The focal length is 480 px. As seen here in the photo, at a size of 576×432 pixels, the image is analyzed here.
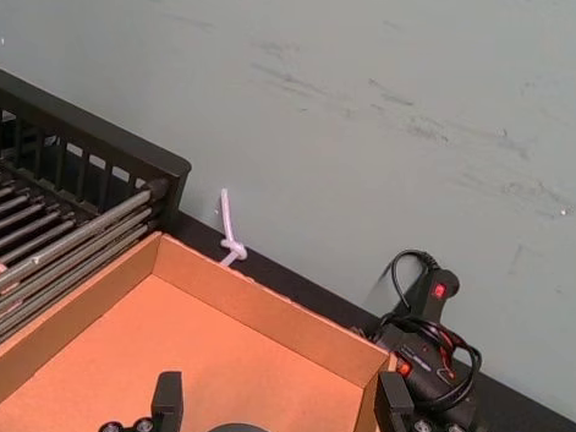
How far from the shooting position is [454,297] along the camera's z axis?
0.421m

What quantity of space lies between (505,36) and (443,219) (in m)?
0.140

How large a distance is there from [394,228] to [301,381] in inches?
6.04

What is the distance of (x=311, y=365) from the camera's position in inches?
14.14

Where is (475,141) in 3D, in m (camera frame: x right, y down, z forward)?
(0.140, -0.056, 0.371)

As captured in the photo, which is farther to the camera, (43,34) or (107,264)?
(43,34)

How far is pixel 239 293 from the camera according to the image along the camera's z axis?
360 mm

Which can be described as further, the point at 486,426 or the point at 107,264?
the point at 486,426

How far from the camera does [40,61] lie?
1.569ft

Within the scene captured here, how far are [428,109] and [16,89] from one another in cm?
32.4

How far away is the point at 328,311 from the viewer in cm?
42.3

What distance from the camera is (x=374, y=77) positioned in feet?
1.244

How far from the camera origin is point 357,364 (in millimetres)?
351

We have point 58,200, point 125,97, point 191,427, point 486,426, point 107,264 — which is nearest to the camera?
point 191,427

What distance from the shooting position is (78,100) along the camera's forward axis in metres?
0.480

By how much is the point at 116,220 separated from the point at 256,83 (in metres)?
0.174

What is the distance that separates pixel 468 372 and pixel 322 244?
0.529 ft

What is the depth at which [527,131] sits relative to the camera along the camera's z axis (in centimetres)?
35.8

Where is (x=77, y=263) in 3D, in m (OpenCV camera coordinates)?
(-0.129, 0.029, 0.288)

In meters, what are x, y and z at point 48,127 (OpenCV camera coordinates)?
(-0.186, -0.069, 0.368)

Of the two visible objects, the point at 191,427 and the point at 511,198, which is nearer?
the point at 191,427

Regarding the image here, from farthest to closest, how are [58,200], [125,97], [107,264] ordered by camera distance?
[125,97]
[58,200]
[107,264]

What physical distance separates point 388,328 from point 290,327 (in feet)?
0.244
